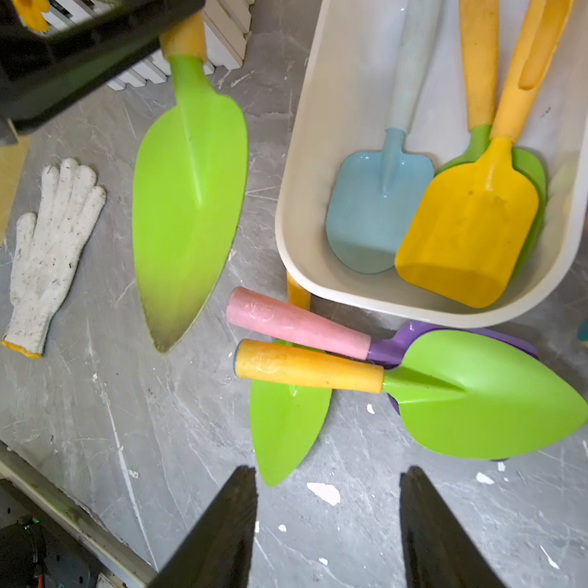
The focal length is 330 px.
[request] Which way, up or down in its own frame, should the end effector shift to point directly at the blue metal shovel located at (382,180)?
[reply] The gripper should go up.
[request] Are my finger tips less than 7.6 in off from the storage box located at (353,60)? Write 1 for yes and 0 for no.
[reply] 0
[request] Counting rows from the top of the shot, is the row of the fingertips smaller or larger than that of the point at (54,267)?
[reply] The row number is larger for the fingertips.
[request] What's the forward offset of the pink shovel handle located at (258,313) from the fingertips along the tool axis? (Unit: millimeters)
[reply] 134 mm forward.
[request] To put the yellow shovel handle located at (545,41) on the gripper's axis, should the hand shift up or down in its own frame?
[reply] The gripper should go up.
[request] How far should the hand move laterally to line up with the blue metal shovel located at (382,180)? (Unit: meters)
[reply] Should be 0.046 m right.
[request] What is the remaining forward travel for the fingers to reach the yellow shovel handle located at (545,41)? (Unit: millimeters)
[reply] 176 mm in the pointing direction.
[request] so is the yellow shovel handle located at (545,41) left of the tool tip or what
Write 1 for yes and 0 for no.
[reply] 0
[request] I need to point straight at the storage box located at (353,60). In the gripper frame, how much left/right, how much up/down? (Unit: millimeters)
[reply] Move the gripper 24 mm right and 125 mm up.
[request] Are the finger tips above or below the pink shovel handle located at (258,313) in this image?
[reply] In the image, the finger tips are below the pink shovel handle located at (258,313).
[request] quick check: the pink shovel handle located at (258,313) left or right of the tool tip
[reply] Left.
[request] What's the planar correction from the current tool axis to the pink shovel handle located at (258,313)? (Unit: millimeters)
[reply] Shift 42 mm left and 23 mm down.
